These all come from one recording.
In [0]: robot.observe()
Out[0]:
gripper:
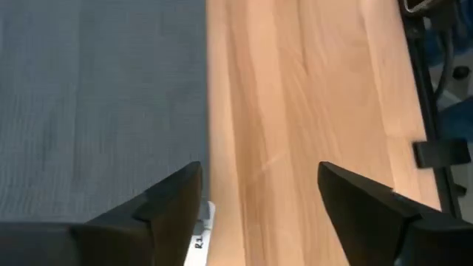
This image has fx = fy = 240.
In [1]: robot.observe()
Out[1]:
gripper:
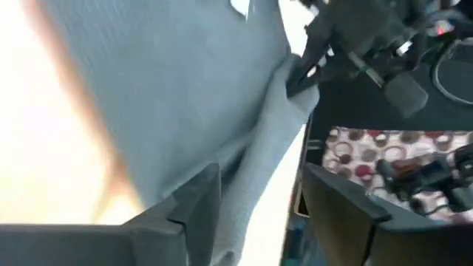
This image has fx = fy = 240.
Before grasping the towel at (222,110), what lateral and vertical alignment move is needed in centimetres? It needs 2.5 cm to the left and 0.4 cm up.
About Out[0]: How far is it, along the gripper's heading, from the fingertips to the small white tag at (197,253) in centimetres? Roughly 3.9 cm ahead of the tips.
